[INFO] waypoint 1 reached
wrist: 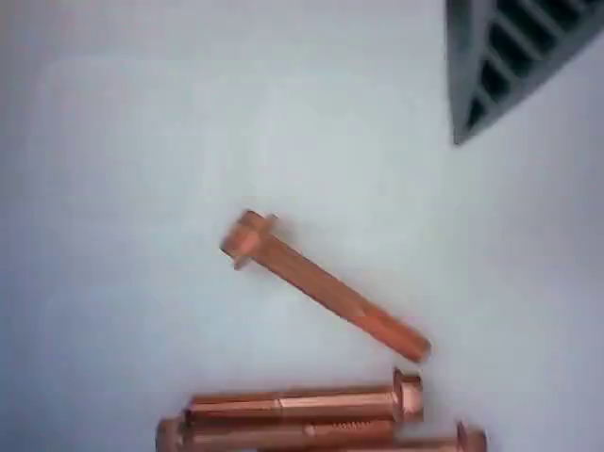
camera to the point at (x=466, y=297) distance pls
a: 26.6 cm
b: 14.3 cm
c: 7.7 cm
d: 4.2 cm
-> a
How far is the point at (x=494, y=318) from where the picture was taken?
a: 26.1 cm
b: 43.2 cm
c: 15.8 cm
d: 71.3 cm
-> a
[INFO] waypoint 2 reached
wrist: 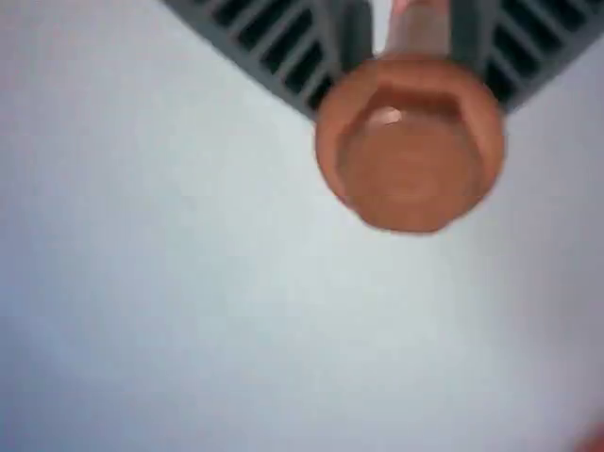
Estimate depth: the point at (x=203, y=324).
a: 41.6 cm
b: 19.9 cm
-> b
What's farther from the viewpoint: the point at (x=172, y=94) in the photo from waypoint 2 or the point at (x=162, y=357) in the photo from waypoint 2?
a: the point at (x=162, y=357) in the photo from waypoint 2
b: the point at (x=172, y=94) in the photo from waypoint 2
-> a
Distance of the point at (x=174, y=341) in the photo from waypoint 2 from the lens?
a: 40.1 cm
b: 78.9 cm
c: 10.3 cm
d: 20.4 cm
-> d
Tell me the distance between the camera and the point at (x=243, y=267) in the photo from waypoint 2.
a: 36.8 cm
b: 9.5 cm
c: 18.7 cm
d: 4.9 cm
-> c
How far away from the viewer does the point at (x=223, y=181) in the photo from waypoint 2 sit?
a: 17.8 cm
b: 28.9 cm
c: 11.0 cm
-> a
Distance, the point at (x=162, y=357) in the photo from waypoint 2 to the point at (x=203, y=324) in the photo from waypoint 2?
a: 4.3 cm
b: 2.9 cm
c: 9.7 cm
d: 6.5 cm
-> b
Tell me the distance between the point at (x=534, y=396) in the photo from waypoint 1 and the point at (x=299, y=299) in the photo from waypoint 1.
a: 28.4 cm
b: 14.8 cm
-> b
